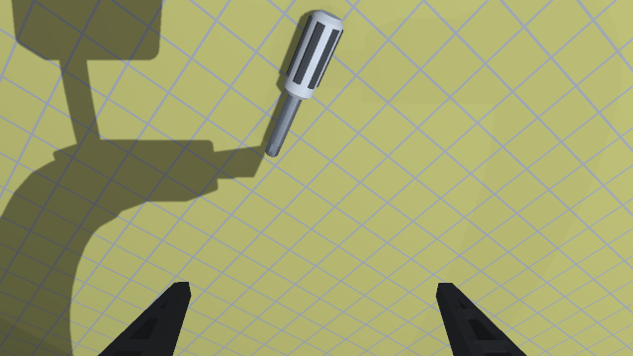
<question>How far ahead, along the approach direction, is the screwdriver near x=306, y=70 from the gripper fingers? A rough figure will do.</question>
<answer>Close to 15 cm.</answer>
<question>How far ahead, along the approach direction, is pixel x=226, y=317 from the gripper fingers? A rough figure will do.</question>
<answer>Close to 18 cm.</answer>
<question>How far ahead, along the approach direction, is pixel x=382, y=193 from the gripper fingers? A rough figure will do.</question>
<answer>Close to 17 cm.</answer>
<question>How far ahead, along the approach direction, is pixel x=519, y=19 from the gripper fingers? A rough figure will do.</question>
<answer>Close to 17 cm.</answer>
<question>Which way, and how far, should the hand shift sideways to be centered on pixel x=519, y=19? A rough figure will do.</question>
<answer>13 cm to the right, roughly.</answer>
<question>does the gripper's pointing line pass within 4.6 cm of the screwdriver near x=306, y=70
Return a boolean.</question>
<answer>True</answer>
